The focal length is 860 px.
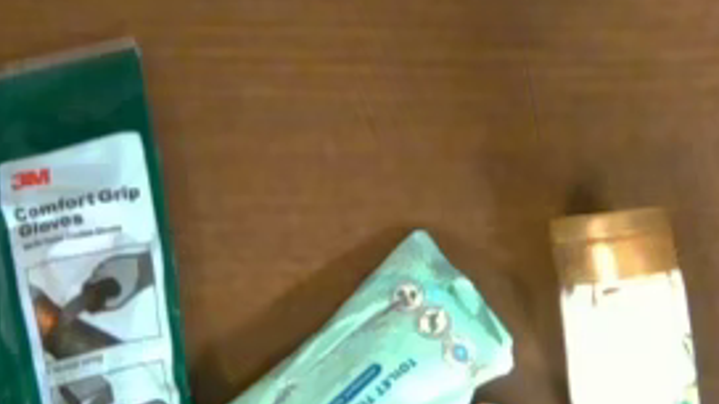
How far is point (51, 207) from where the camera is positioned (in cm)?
35.0

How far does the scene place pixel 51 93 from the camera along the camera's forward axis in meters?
0.369

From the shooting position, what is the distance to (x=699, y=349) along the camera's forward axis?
1.244 ft

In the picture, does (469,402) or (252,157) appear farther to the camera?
(252,157)

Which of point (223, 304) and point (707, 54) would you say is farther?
point (707, 54)

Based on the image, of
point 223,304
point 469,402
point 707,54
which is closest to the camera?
point 469,402

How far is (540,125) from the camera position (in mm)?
390

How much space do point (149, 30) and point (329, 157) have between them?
10.1 centimetres

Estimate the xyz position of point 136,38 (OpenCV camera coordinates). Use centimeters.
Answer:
(-10.2, -7.5, 38.5)

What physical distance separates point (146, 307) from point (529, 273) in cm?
16.2

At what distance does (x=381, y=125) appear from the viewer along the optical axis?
385mm

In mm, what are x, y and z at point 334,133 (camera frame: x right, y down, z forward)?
(-11, -31, 384)

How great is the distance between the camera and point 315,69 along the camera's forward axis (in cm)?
38.7

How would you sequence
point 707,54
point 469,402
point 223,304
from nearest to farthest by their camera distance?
1. point 469,402
2. point 223,304
3. point 707,54

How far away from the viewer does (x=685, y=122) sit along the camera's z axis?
15.54 inches

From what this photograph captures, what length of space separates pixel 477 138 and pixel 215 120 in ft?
0.385

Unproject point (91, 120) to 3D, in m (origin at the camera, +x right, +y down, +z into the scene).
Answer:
(-0.114, -0.035, 0.364)

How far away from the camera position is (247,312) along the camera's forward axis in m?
0.369

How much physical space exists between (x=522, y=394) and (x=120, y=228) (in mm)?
181

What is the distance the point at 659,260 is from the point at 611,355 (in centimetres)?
4.1

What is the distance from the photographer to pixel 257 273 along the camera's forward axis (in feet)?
1.219

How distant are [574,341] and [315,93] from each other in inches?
6.02
